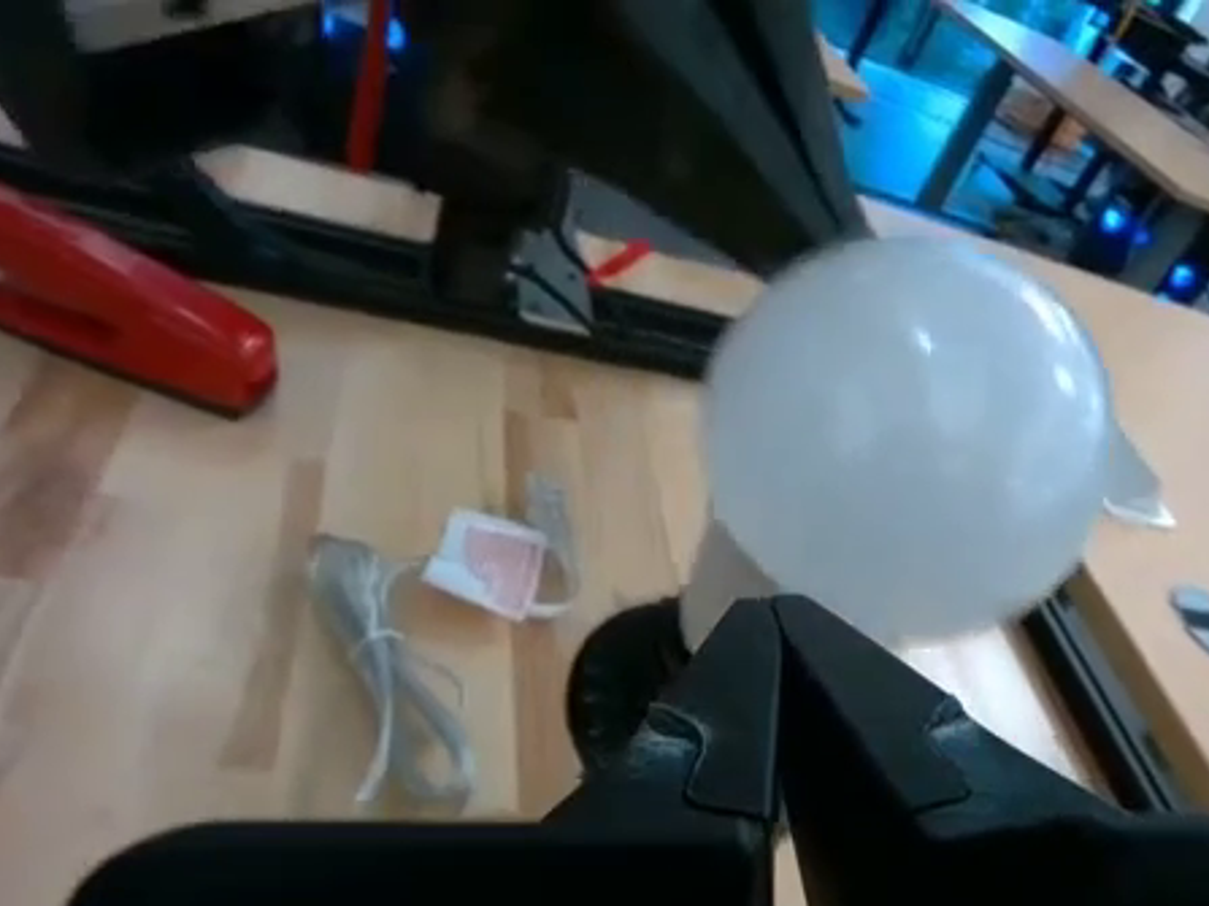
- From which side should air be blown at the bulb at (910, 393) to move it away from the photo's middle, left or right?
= left
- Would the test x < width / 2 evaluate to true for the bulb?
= no
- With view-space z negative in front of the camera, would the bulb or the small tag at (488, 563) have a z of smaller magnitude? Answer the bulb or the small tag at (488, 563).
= the bulb
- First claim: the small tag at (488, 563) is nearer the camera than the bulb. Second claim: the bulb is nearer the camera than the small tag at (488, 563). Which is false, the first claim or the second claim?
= the first claim
